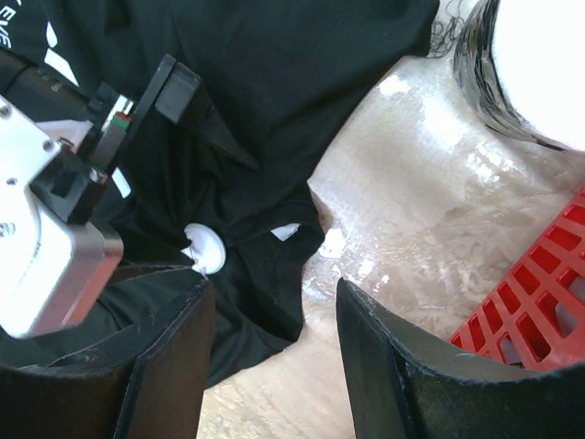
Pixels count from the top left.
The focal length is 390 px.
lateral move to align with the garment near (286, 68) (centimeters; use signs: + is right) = +0.6
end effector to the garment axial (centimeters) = 15.2
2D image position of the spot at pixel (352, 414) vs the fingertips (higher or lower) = lower
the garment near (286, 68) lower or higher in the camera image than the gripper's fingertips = higher
